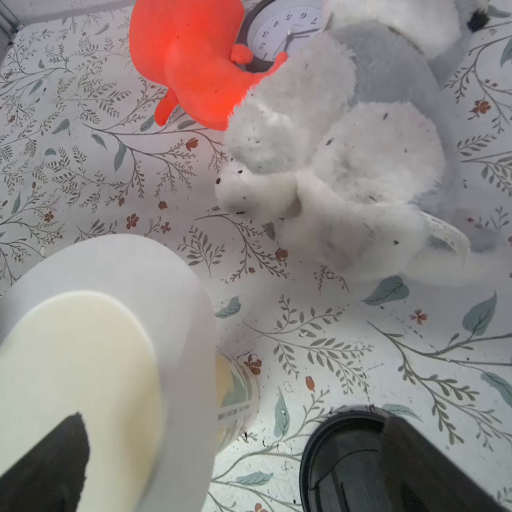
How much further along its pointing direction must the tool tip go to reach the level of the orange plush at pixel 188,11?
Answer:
12.1 in
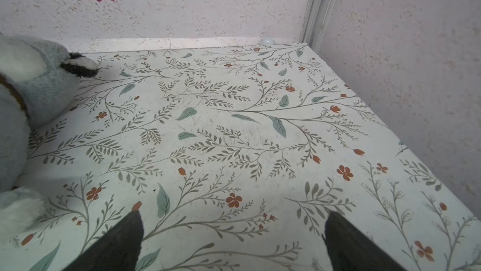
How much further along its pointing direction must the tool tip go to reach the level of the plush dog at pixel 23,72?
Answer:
5.3 in
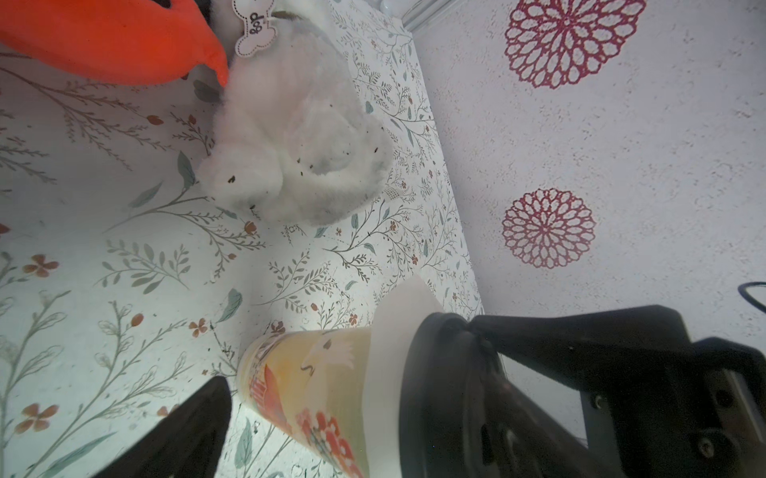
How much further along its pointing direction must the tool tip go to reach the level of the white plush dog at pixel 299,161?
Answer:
4.4 in
